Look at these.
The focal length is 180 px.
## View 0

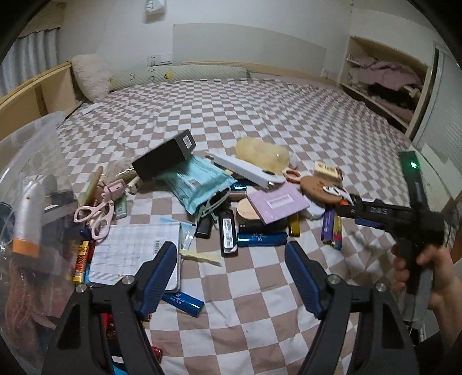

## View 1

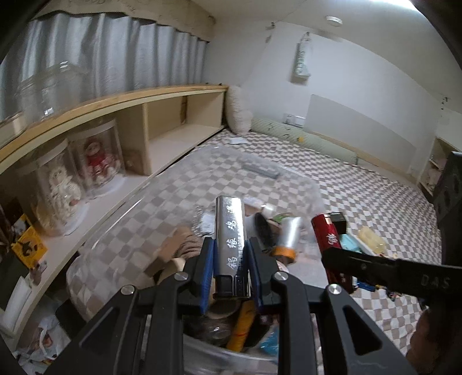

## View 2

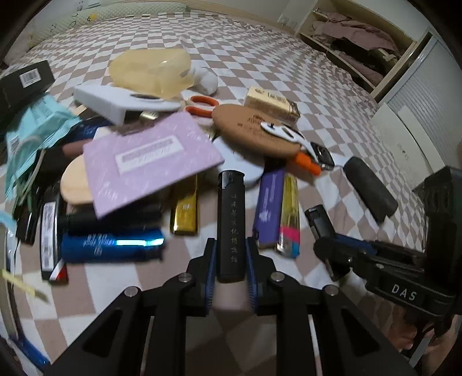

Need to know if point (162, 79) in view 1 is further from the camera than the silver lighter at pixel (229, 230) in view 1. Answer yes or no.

yes

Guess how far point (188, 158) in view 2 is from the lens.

Roughly 119mm.

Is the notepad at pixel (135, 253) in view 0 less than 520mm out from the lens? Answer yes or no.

yes

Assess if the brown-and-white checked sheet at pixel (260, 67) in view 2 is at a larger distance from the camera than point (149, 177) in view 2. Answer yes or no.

yes

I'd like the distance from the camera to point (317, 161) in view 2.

It's roughly 199mm from the lens.

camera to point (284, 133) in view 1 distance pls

That's 1190mm.

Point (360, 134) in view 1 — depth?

About 1086mm.

